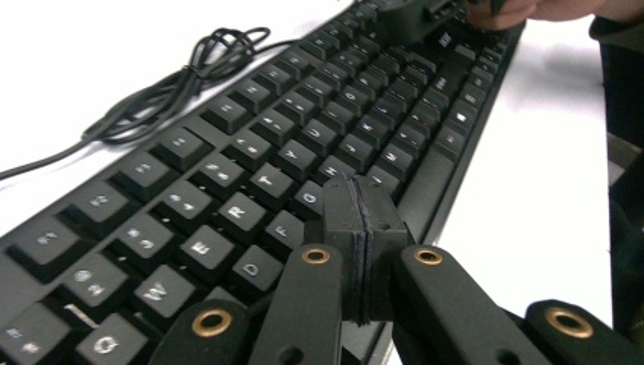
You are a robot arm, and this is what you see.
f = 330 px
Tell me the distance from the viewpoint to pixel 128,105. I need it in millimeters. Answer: 164 mm
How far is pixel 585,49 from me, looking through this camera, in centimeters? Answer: 33.0 cm
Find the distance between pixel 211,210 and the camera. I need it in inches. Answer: 5.1 in
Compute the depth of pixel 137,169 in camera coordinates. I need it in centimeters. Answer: 12.9 cm
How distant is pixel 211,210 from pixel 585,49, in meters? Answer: 0.397 m
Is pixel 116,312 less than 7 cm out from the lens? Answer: no
